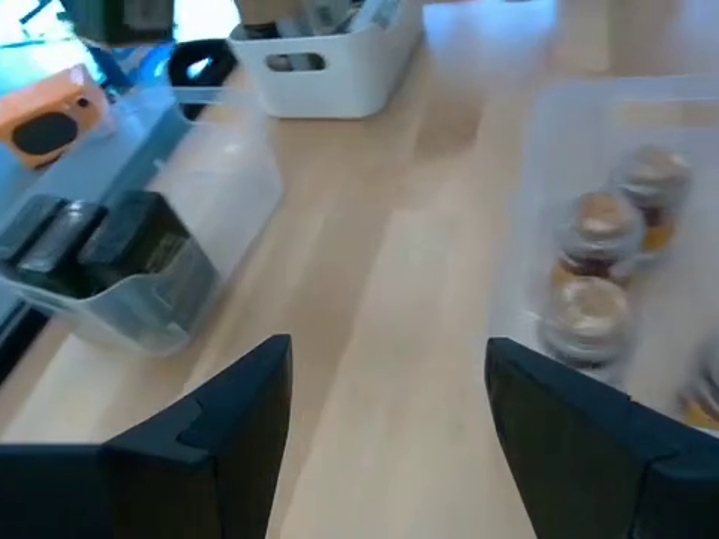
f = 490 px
the point at (x=11, y=147) camera range = 82.3 inches
the point at (x=487, y=416) observed depth = 10.0 inches
measured distance the point at (x=439, y=493) to the point at (x=542, y=502) = 6.6 inches
camera-to-point at (x=542, y=502) distance = 3.3 inches
true distance the point at (x=487, y=416) to the point at (x=207, y=413) = 8.4 inches
camera proximity the point at (x=20, y=425) vs the point at (x=439, y=493) = the point at (x=439, y=493)
distance from camera to the point at (x=321, y=189) = 15.4 inches
the point at (x=207, y=413) z distance from camera = 2.6 inches
